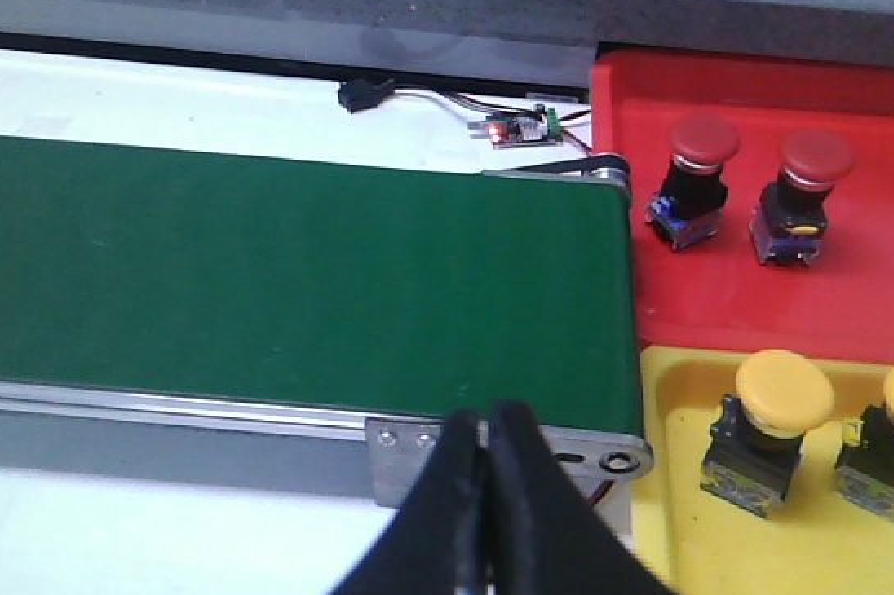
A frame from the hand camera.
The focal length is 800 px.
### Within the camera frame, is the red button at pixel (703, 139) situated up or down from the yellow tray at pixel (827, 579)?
up

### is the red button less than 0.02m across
no

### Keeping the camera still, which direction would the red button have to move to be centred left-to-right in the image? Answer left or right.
left

